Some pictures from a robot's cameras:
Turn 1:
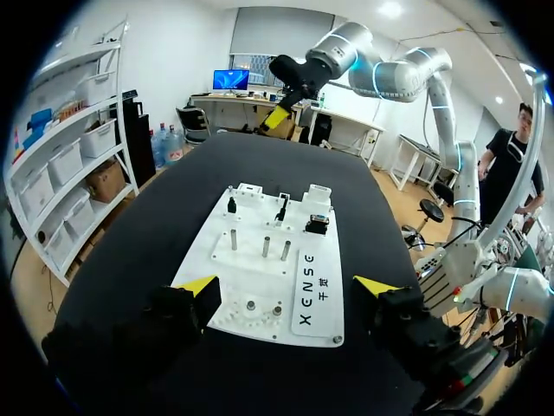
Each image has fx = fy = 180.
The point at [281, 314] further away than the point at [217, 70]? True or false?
False.
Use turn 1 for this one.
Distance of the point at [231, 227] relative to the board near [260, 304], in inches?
6.1 inches.
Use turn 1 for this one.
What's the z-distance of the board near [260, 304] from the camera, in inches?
8.7 inches.
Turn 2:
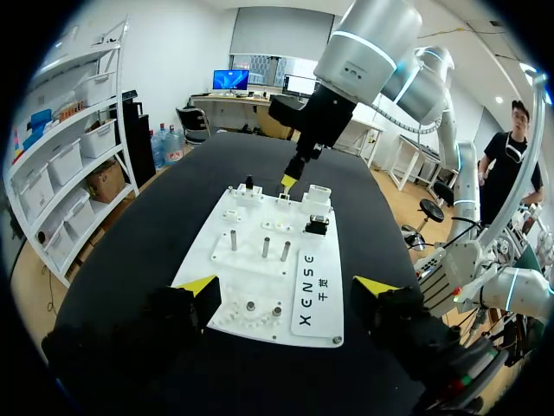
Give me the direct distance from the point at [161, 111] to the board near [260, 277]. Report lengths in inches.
95.1 inches.
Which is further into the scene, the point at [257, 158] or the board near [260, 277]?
The point at [257, 158].
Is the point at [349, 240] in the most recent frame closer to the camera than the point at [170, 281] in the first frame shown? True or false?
False.
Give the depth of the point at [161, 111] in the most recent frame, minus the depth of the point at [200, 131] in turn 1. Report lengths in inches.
21.3 inches.
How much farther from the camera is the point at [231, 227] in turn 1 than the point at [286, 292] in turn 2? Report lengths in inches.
3.2 inches.
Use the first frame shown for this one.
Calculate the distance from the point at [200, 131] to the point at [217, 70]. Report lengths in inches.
85.1 inches.
